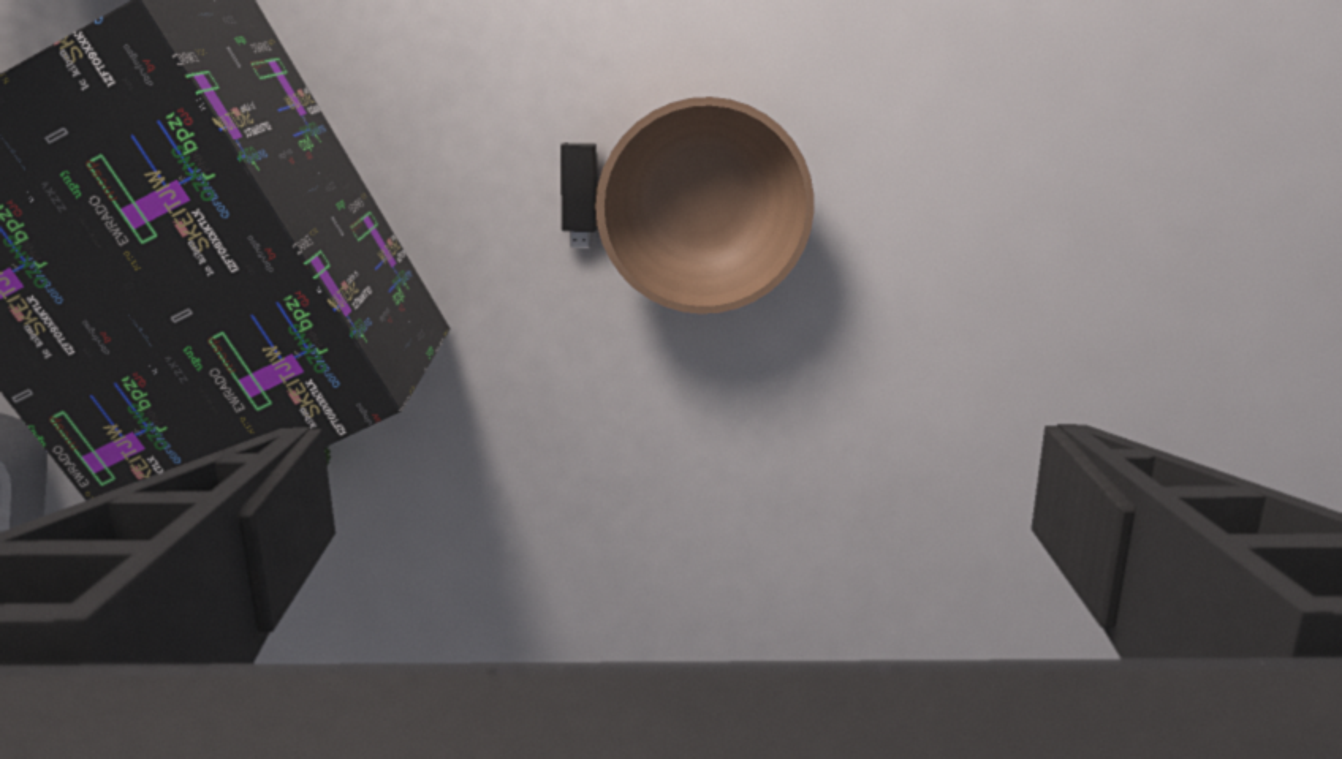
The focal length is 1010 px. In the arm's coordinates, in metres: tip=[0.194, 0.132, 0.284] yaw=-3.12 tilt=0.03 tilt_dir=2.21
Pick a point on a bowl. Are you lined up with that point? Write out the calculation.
Bowl: pixel (705, 204)
Where the gripper would land: (662, 183)
Gap right in the picture ≈ 0.017 m
Gap up in the picture ≈ -0.008 m
Picture right, in the arm's axes = (cos(yaw), sin(yaw)) = (cos(-3.12), sin(-3.12)) = (-1.000, -0.022)
Picture up, in the arm's axes = (-sin(yaw), cos(yaw)) = (0.022, -1.000)
Move = gap right × picture right + gap up × picture up = 0.017 × (-1.000, -0.022) + (-0.008) × (0.022, -1.000) = (-0.017, 0.008) m
Goal = tip + move = (0.194, 0.132) + (-0.017, 0.008) = (0.177, 0.140) m
Distance to move = √((-0.017)² + 0.008²) = 0.019 m
Lined up (within 0.02 m)? 0.019 < 0.02, so yes
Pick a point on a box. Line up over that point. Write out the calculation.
Box: pixel (190, 250)
Where the gripper would land: (662, 183)
Gap right in the picture ≈ -0.147 m
Gap up in the picture ≈ -0.004 m
Picture right, in the arm's axes = (cos(yaw), sin(yaw)) = (cos(-3.12), sin(-3.12)) = (-1.000, -0.022)
Picture up, in the arm's axes = (-sin(yaw), cos(yaw)) = (0.022, -1.000)
Move = gap right × picture right + gap up × picture up = -0.147 × (-1.000, -0.022) + (-0.004) × (0.022, -1.000) = (0.147, 0.007) m
Goal = tip + move = (0.194, 0.132) + (0.147, 0.007) = (0.341, 0.139) m
Distance to move = √(0.147² + 0.007²) = 0.147 m
Already lined up (within 0.02 m)? 0.147 ≥ 0.02, so no
